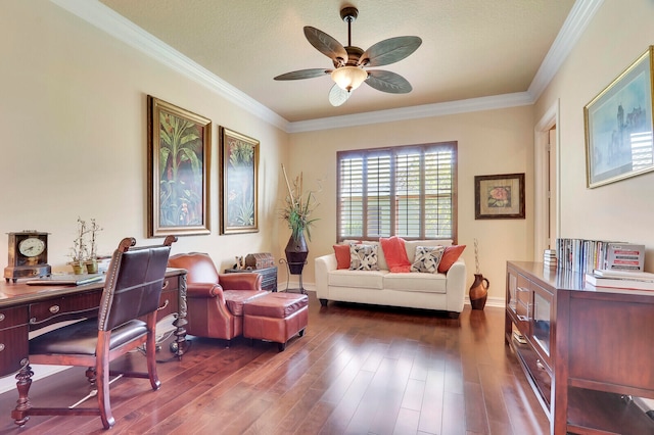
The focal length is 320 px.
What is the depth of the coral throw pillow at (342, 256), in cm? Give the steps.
Edges: (341, 244), (343, 269)
Real size ~ 37.0 cm
Apparent size = sqrt((343 - 341)**2 + (269 - 244)**2) = 25 px
Distance from the camera = focal length * real size / apparent size = 320 * 37.0 / 25 = 473.6 cm
